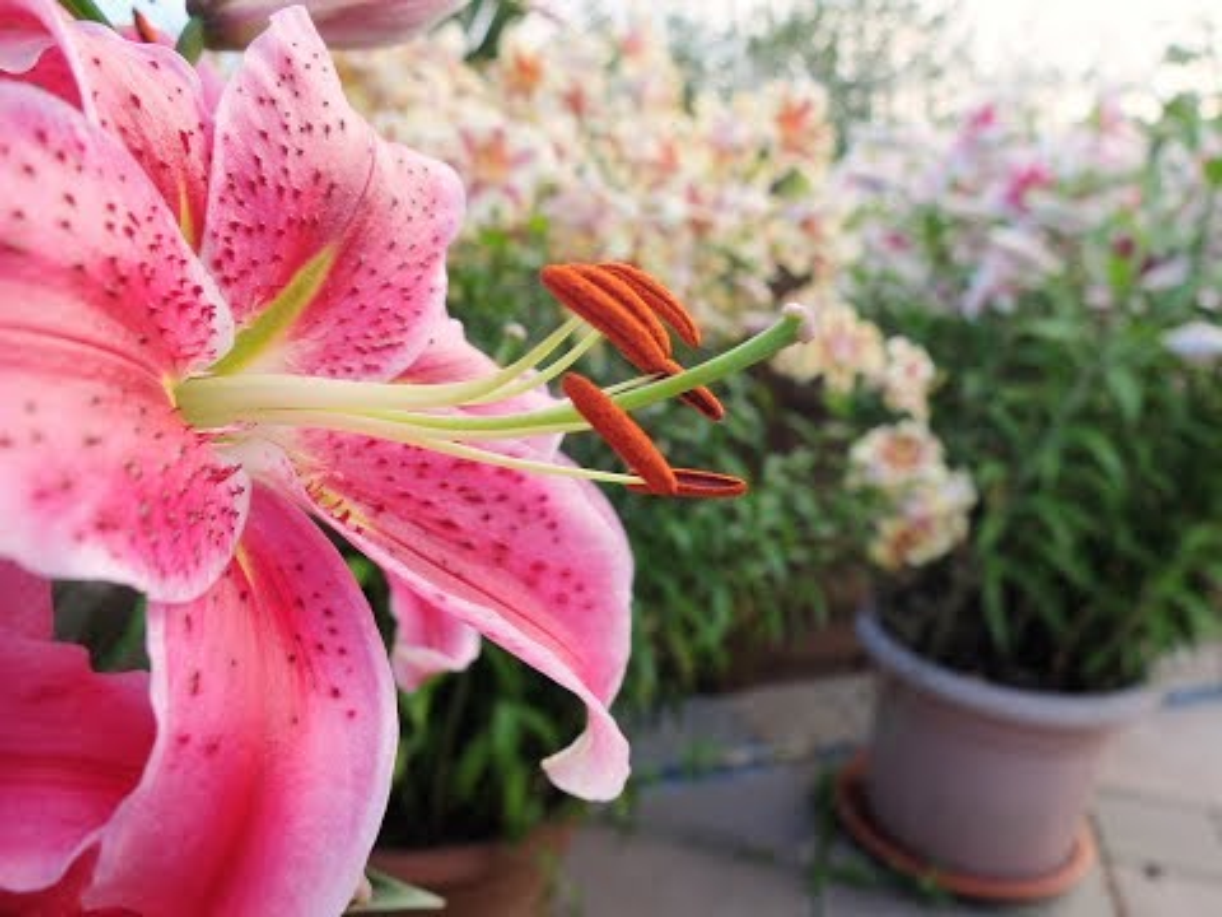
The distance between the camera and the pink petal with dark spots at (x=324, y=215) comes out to 32.6 cm.
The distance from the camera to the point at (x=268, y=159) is 31.4 cm.
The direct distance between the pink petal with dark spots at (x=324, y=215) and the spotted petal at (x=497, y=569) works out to 6.6 cm.
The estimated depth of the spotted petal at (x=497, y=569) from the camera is 32.8 cm.
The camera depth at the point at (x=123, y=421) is 29.2 cm.
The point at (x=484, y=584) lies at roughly 32.6 cm from the camera.
